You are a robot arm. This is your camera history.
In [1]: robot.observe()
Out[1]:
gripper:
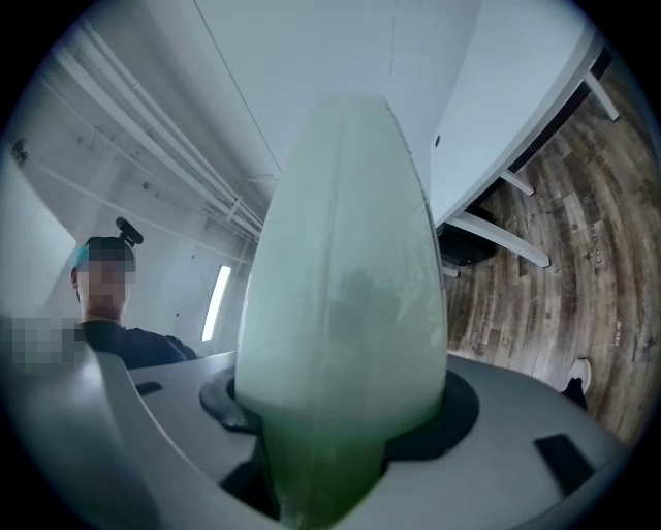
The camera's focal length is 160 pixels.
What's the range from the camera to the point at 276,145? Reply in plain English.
The z-distance from the camera to the point at 276,145 is 1.25m.
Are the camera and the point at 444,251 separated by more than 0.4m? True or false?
true
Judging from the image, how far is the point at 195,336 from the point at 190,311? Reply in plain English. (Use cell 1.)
Straight-line distance, the point at 195,336 to the point at 190,311: 0.62m.
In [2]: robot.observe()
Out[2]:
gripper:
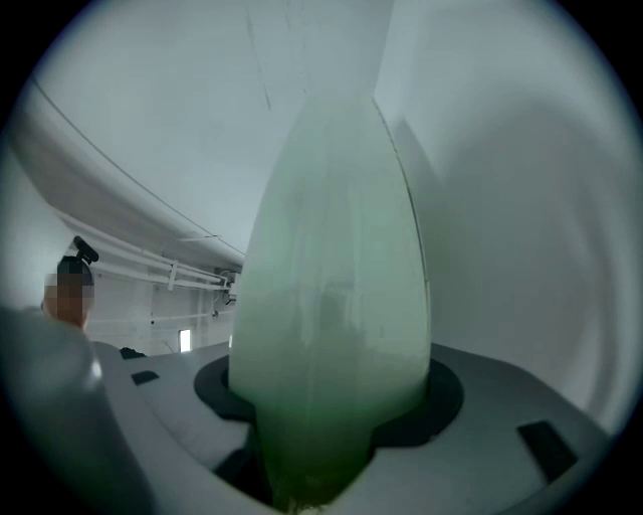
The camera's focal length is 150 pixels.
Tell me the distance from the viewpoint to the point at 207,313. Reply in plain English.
By my estimate, the point at 207,313 is 2.86m from the camera.
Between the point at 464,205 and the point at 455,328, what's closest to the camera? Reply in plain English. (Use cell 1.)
Between the point at 464,205 and the point at 455,328, the one more in the foreground is the point at 464,205.
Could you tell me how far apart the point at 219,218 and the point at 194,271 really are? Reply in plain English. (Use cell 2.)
From the point at 219,218 to the point at 194,271 it is 1.37m.
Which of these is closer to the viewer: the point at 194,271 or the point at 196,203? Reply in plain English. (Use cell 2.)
Weighing the point at 194,271 against the point at 196,203 for camera distance, the nearer is the point at 196,203.
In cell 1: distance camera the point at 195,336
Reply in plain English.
In camera coordinates, the point at 195,336 has a depth of 2.44m.
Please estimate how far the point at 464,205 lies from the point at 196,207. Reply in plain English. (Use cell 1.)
The real-world distance between the point at 464,205 and the point at 196,207 is approximately 3.22m.
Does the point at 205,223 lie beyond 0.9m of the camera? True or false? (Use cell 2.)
true
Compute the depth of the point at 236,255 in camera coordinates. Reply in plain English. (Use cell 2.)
The z-distance from the camera to the point at 236,255 is 2.51m.
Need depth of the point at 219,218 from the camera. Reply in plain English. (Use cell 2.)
The point at 219,218 sits 1.17m from the camera.
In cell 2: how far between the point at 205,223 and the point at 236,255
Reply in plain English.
The point at 236,255 lies at a distance from the point at 205,223 of about 1.36m.
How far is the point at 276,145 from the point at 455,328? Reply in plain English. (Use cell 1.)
The distance separating the point at 276,145 and the point at 455,328 is roughly 2.30m.
